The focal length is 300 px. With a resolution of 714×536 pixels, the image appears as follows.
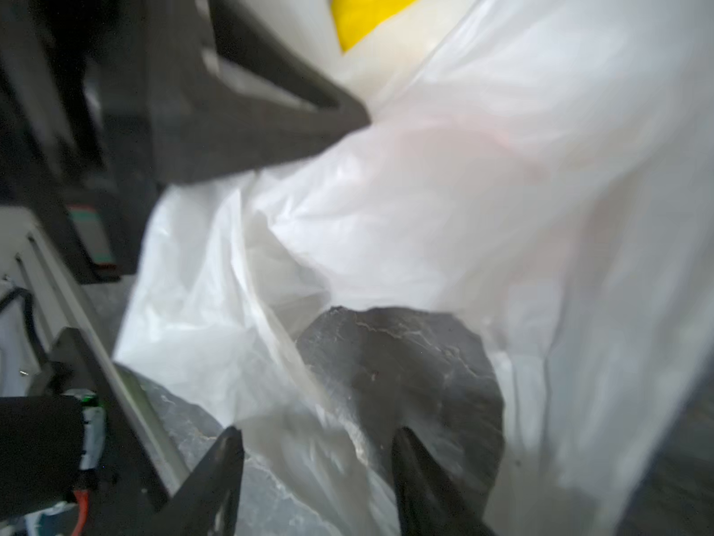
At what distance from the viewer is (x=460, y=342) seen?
0.127 meters

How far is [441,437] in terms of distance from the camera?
0.397 feet

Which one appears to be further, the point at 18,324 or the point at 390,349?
the point at 18,324

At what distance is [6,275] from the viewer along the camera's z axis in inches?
13.18

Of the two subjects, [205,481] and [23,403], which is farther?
[23,403]

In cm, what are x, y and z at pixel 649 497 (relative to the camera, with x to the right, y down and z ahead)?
(8.4, 6.2, 9.9)

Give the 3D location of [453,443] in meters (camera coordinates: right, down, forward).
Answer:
(0.036, 0.062, 0.119)

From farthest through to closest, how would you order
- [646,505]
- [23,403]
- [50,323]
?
[50,323] → [23,403] → [646,505]

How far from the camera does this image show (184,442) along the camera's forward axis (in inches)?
6.52

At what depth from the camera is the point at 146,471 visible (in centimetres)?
16.4

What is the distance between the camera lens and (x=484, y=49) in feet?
0.351

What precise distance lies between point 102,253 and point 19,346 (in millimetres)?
337

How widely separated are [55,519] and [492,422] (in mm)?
292

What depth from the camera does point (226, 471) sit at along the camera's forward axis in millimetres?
73

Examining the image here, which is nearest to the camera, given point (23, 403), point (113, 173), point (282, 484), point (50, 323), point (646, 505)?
point (113, 173)

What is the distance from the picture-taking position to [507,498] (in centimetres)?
10.9

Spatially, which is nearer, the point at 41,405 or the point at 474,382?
the point at 474,382

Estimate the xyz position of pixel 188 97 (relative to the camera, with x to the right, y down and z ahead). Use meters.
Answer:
(-0.035, -0.033, 0.058)

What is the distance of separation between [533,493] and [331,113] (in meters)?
0.134

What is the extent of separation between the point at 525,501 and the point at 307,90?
0.482ft

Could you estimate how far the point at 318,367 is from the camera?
0.146 meters
